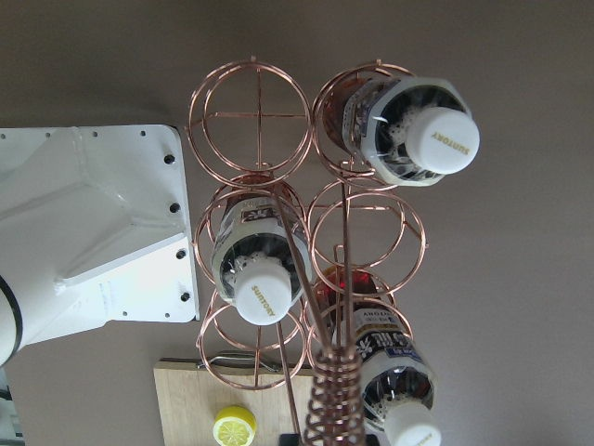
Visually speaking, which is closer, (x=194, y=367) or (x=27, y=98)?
(x=27, y=98)

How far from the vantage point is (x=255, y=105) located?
49.4cm

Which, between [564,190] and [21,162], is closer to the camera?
[564,190]

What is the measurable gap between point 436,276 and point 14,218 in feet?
1.536

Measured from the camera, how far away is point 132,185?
53.6cm

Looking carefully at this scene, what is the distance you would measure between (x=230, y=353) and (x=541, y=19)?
547mm

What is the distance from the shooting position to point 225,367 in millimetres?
618

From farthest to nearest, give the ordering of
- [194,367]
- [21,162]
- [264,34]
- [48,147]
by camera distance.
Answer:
[194,367], [21,162], [48,147], [264,34]

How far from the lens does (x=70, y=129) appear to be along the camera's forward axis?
1.711 feet

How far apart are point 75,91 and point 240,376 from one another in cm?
42.7

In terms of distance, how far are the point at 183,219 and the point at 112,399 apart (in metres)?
0.328

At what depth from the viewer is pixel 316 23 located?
45.9 cm

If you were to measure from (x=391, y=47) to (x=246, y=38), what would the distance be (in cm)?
15.7

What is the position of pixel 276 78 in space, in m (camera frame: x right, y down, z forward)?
(-0.024, -0.164, 0.482)

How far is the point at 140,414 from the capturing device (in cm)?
66.4

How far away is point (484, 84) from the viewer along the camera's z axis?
459mm

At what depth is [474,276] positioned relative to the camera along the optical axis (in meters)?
0.528

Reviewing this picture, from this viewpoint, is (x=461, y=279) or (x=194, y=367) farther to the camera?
(x=194, y=367)

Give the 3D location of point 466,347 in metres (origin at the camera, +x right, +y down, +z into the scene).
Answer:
(0.219, 0.159, 0.561)

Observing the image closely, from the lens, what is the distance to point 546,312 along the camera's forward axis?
0.532 m

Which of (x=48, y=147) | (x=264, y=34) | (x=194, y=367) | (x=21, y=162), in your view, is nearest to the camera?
(x=264, y=34)

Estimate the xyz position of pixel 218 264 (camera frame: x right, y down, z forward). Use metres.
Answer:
(-0.050, 0.025, 0.275)

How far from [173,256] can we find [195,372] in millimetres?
178
